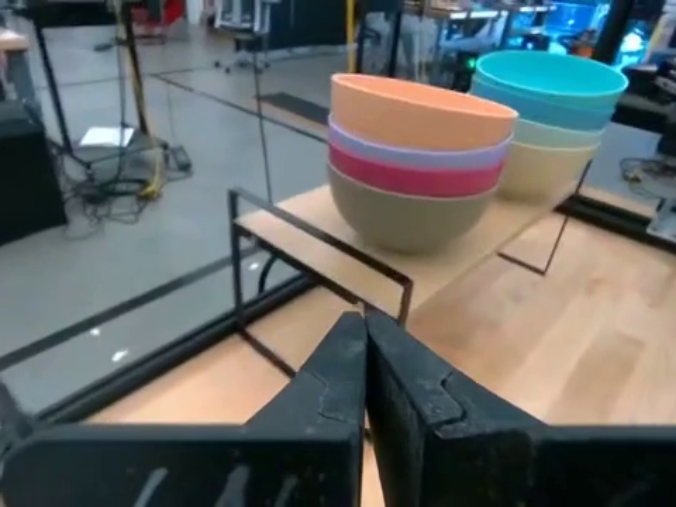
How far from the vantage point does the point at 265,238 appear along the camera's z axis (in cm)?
42.6

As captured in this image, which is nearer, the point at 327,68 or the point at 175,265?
the point at 175,265

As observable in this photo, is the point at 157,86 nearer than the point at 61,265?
No

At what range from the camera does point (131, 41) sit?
256.9 centimetres

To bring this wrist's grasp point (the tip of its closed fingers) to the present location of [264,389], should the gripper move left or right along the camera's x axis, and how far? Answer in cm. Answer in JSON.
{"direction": "left", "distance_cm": 8.1}

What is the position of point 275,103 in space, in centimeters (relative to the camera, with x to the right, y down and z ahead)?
(-59.7, -142.0, 431.1)

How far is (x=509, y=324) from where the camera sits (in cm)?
57.4

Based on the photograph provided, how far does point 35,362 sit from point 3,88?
5.153ft

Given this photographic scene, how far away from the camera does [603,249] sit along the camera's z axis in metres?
0.75

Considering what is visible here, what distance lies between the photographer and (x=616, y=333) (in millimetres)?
576

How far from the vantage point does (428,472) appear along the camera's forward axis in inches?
2.40

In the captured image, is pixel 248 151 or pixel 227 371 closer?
pixel 227 371

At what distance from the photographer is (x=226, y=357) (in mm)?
486

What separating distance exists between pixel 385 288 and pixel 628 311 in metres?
0.43

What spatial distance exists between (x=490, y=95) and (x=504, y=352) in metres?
0.29

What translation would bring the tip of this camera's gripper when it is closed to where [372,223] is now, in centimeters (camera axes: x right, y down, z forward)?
(2.1, -4.5, 26.4)

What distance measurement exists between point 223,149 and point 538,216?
9.804 feet

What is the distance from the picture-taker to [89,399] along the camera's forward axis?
1.343 ft

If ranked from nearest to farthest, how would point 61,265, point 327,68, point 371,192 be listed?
point 371,192, point 61,265, point 327,68

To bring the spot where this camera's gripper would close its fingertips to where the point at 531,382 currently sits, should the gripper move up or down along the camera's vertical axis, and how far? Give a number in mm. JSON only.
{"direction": "down", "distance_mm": 118}

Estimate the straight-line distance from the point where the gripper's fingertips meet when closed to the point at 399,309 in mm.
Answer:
246

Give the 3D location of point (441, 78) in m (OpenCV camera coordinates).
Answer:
(1.081, -1.838, 4.824)

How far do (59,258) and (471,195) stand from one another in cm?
214.4

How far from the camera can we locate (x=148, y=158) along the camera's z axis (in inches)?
113.24

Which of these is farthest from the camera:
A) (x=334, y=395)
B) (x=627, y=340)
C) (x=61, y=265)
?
(x=61, y=265)

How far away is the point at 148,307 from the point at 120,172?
1.24 meters

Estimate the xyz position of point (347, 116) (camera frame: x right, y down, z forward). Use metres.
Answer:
(0.006, -0.101, 0.338)
